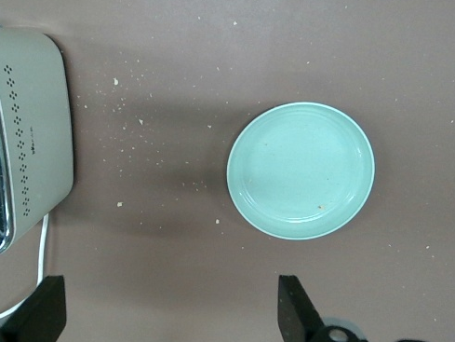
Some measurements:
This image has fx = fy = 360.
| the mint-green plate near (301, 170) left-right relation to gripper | Right |
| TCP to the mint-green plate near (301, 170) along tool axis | 14 in |
